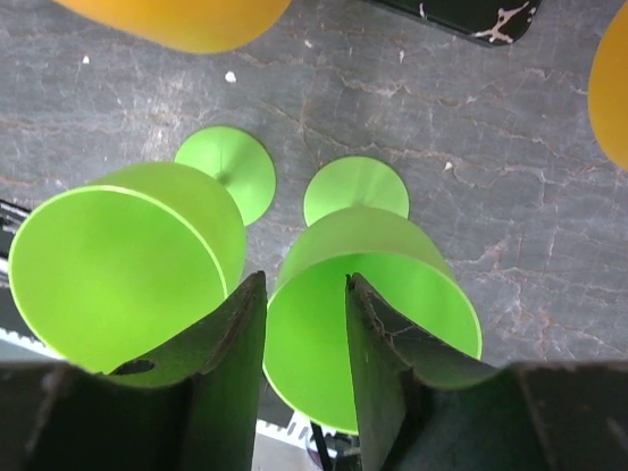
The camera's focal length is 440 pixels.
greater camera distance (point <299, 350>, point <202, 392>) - point <299, 350>
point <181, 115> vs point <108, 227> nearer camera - point <108, 227>
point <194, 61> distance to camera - 11.3 inches
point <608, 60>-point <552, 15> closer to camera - point <608, 60>
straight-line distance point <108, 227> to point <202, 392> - 7.1 inches
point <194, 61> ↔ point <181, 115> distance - 1.4 inches
